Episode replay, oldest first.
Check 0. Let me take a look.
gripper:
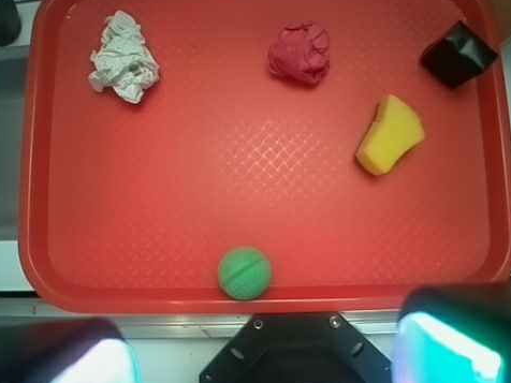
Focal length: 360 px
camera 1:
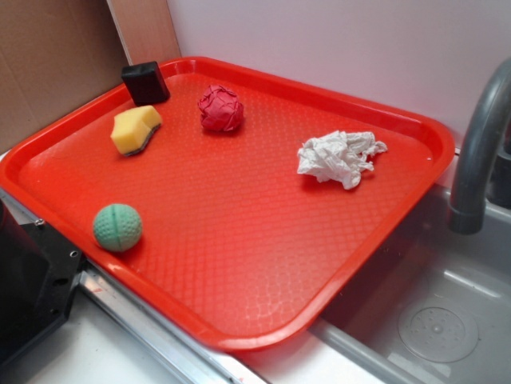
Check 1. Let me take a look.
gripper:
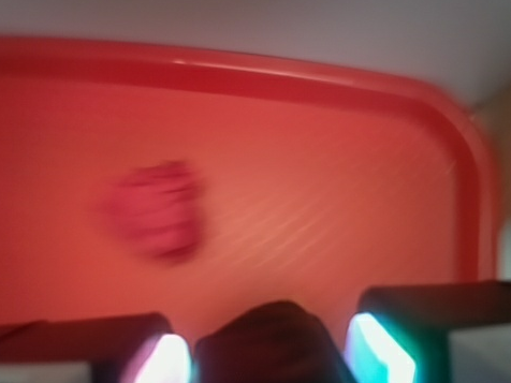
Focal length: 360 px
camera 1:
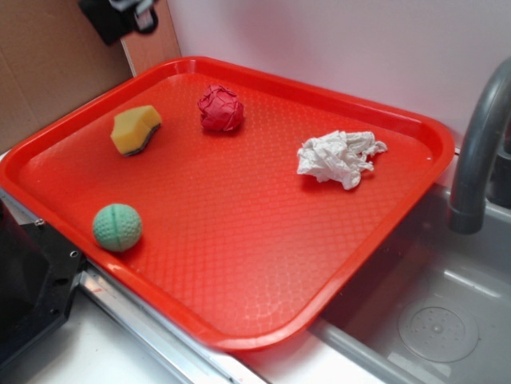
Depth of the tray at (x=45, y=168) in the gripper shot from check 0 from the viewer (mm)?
298
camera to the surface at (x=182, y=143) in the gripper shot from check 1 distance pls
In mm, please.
192
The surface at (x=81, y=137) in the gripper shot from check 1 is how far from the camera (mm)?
192
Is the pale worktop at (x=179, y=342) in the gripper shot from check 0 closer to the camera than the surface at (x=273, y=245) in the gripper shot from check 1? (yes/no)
No
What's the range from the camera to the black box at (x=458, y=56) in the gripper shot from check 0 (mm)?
266
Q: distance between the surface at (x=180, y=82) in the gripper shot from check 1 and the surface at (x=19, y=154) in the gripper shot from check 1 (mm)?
95
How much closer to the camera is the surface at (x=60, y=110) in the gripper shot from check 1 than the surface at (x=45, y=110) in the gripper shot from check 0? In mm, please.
108
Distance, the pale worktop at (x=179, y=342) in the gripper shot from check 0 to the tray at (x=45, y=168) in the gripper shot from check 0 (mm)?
183
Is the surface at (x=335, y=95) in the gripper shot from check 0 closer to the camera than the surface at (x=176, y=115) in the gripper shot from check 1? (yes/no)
No
